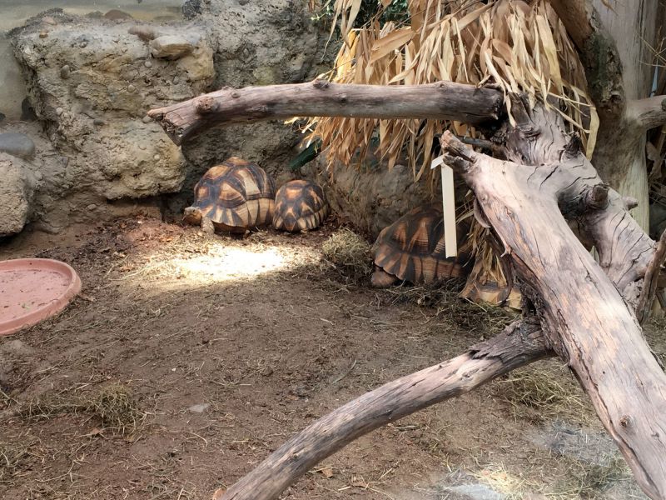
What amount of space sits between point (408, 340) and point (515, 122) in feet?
4.47

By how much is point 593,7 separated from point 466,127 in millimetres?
889

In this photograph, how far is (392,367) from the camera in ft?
10.8

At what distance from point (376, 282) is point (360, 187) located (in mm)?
1094

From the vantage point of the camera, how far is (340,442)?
168 centimetres

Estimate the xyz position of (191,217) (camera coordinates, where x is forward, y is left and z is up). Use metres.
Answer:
(5.57, 1.26, 0.29)

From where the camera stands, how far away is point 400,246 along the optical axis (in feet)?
14.3

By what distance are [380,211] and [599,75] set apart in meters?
2.03

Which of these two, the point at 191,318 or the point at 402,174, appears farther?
the point at 402,174

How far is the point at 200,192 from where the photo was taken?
572cm

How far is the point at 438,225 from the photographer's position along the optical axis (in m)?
4.35

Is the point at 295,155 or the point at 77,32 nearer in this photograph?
the point at 77,32

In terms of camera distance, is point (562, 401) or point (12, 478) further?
point (562, 401)

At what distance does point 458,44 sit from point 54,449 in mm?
2833

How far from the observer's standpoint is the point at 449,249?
8.21 ft

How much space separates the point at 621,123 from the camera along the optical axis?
3.38m

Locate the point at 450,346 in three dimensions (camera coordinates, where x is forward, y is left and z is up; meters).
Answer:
(3.53, -0.67, -0.54)

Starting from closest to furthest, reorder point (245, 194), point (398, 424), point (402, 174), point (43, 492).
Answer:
point (43, 492)
point (398, 424)
point (402, 174)
point (245, 194)

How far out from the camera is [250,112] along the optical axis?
8.97 feet

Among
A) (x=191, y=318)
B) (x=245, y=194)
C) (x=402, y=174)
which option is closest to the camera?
(x=191, y=318)

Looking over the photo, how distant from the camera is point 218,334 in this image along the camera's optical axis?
140 inches

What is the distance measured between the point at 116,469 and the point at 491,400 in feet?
5.74

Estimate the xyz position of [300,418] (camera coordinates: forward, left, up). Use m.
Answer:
(2.87, 0.15, -0.78)
